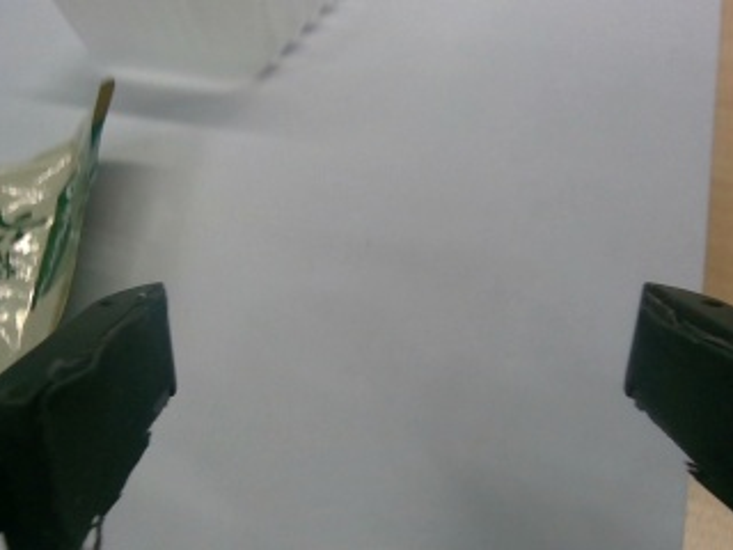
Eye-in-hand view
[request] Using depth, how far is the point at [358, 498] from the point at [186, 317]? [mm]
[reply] ~92 mm
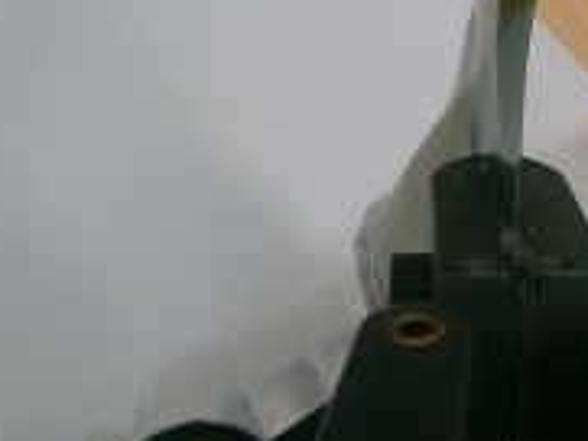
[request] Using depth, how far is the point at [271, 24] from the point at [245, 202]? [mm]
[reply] ~102 mm
